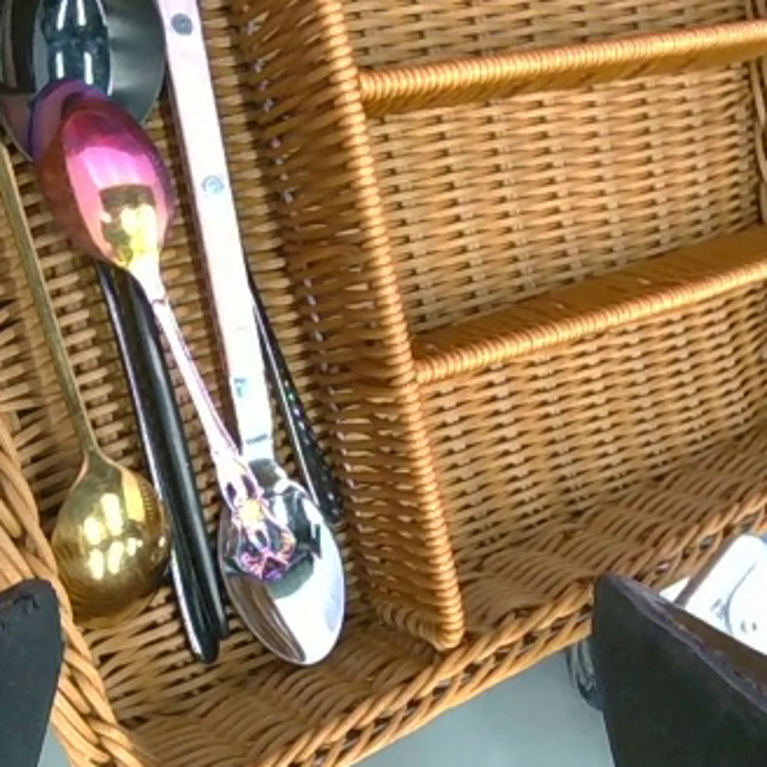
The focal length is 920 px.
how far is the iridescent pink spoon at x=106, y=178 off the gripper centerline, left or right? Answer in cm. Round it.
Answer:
6 cm to the left.
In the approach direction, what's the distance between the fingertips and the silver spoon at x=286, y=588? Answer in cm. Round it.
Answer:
Approx. 8 cm.
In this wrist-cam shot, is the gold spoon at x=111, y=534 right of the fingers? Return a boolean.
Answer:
False
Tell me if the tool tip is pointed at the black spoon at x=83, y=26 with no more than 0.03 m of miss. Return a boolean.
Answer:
False
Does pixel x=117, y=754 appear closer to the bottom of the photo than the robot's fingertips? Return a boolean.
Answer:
True.
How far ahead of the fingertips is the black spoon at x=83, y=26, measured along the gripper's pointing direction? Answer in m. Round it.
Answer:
Approx. 0.16 m.
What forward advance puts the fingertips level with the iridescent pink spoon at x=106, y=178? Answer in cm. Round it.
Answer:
Approx. 14 cm.
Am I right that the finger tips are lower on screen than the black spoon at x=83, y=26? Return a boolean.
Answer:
True.
